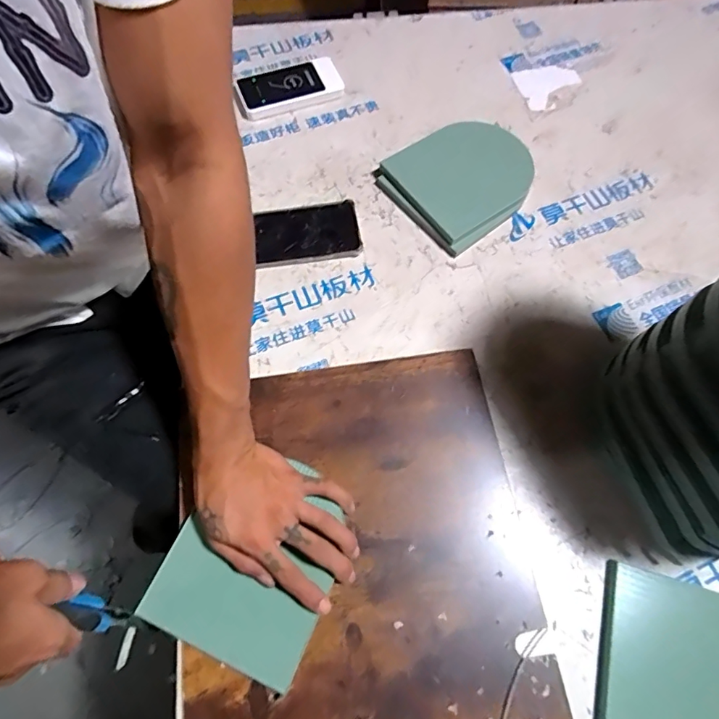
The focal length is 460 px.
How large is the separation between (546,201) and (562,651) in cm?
50.0

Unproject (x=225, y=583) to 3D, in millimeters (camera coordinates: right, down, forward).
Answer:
(-120, 200, 412)

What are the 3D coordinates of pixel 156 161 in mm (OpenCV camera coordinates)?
(-127, -124, 290)

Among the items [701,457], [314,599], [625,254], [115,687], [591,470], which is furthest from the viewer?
[115,687]

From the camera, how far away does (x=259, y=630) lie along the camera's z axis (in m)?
0.399

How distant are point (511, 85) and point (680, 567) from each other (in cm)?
63.5

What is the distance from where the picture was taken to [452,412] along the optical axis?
0.486 metres

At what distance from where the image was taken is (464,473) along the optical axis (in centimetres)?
46.3

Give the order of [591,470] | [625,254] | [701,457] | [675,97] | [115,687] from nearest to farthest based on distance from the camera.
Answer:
[701,457] < [591,470] < [625,254] < [675,97] < [115,687]

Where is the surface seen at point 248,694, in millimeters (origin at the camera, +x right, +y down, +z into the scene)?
(-93, 282, 389)

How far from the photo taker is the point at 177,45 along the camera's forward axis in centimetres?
23.7

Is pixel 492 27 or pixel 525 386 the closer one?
pixel 525 386

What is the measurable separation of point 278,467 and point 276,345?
148mm

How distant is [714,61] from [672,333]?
59.2cm

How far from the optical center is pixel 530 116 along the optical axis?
2.127ft

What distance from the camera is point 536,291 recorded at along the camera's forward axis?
0.545 metres

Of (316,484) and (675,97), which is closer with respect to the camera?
(316,484)

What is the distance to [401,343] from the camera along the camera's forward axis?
0.520 metres

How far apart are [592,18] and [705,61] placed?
0.579 ft

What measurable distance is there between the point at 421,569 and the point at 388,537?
0.041 m

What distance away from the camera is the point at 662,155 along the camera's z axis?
61.1 centimetres

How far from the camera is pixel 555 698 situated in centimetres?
39.2

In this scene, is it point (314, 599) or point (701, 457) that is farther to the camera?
point (314, 599)
